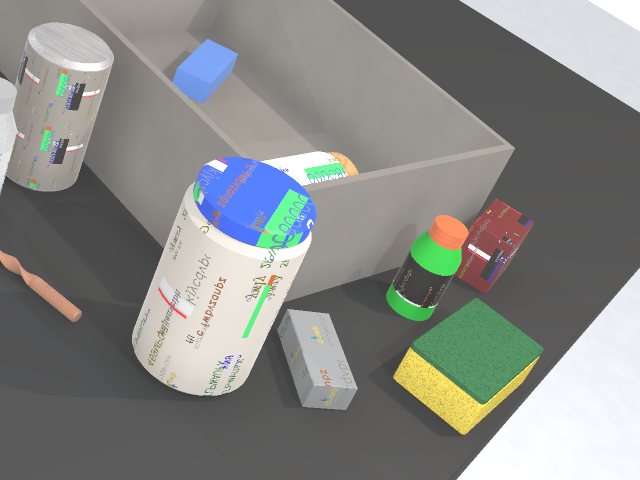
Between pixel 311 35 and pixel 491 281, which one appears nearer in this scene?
pixel 491 281

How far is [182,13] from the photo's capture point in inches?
46.64

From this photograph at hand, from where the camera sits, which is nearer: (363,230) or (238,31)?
(363,230)

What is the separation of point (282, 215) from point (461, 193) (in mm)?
316

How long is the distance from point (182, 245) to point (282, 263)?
6.6 cm

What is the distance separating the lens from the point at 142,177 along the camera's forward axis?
0.888 m

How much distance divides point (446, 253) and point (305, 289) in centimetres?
12.0

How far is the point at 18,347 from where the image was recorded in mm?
739

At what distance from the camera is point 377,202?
0.885m

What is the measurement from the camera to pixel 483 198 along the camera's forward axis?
1022 mm

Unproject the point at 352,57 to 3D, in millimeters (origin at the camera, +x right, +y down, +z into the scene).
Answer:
(32, -182, 1099)

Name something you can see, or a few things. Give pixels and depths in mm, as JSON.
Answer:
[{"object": "sponge", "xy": [467, 364], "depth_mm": 846}, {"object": "box", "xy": [316, 360], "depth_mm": 807}]

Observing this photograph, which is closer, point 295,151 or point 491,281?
point 491,281

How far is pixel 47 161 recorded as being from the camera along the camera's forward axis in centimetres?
86.3

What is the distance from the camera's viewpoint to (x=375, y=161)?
110.3 cm

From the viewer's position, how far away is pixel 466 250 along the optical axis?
1.004 m

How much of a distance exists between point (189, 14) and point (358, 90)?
22.3 cm

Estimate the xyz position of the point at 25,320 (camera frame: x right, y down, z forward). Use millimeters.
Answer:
(-204, 56, 762)
